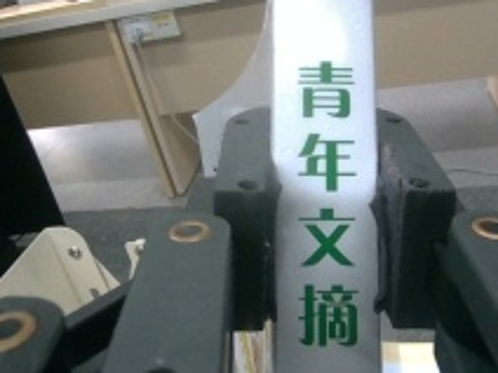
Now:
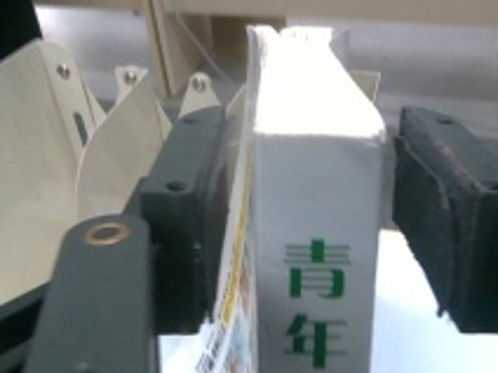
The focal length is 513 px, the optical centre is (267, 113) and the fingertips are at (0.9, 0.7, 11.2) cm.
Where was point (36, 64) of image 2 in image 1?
[48, 251]
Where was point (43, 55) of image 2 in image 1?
[53, 241]
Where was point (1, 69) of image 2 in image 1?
[19, 262]
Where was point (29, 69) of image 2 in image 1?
[42, 256]
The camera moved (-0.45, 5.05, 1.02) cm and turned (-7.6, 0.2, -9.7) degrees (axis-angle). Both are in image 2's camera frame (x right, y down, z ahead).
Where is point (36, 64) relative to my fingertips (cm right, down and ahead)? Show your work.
Match in image 1: (48, 251)
Lens distortion: small
Without the rotation = (48, 251) rotated by (7.6, -0.2, 9.7) degrees = (37, 143)
Shift in y = 143 − 64 = 79 px
Pixels from centre = 143 − 113 = 30 px
Depth = (focal length × move down − pixels from centre × move ahead) / shift = (513 × 5.05 − 30 × 1.02) / 79 = (2590.65 − 30.6) / 79 = 2560.05 / 79 = 32.4 cm
Right of the camera = (x − centre x) × depth / focal length = (36 − 267) × 32.4 / 513 = -14.6 cm
Down from the camera = (y − centre y) × depth / focal length = (64 − 113) × 32.4 / 513 = -3.1 cm
Offset = (right, down, depth) − fingertips = (-14.6, -3.1, 32.4) − (0.9, 0.7, 11.2) = (-15.5, -3.8, 21.2) cm
Between the fingers? no
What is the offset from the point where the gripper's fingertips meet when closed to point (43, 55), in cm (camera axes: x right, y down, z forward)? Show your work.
Match in image 1: (53, 241)
Lens distortion: small
Without the rotation = (53, 241) rotated by (7.6, -0.2, 9.7) degrees = (43, 134)
Shift in y = 134 − 55 = 79 px
Pixels from centre = 134 − 113 = 21 px
Depth = (focal length × move down − pixels from centre × move ahead) / shift = (513 × 5.05 − 21 × 1.02) / 79 = (2590.65 − 21.42) / 79 = 2569.23 / 79 = 32.5 cm
Right of the camera = (x − centre x) × depth / focal length = (43 − 267) × 32.5 / 513 = -14.2 cm
Down from the camera = (y − centre y) × depth / focal length = (55 − 113) × 32.5 / 513 = -3.7 cm
Offset = (right, down, depth) − fingertips = (-14.2, -3.7, 32.5) − (0.9, 0.7, 11.2) = (-15.1, -4.4, 21.3) cm
Between the fingers? no
